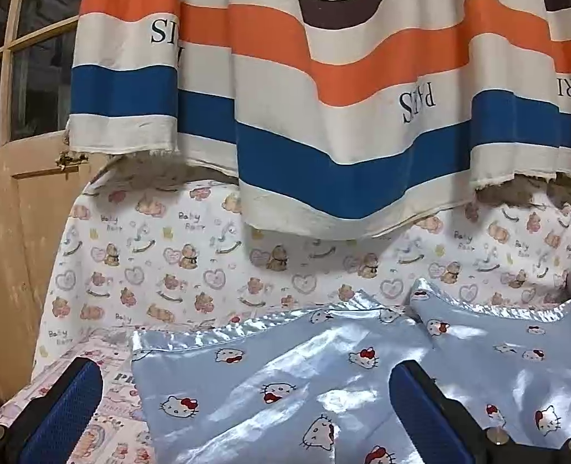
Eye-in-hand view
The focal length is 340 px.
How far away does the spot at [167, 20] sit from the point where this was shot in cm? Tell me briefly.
Approximately 34.9 centimetres.

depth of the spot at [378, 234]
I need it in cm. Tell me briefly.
I'd estimate 40.7 centimetres.

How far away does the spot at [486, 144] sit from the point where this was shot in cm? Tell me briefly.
The depth is 33.8 centimetres.

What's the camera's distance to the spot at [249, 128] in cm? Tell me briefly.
36.2 centimetres.

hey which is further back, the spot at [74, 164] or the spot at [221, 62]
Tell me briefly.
That's the spot at [74, 164].

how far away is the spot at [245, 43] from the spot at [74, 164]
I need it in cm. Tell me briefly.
That's roughly 50.7 centimetres.

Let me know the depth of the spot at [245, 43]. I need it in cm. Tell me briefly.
Estimated at 33.9 centimetres.

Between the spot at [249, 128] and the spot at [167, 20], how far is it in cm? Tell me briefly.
That's roughly 18.5 centimetres.

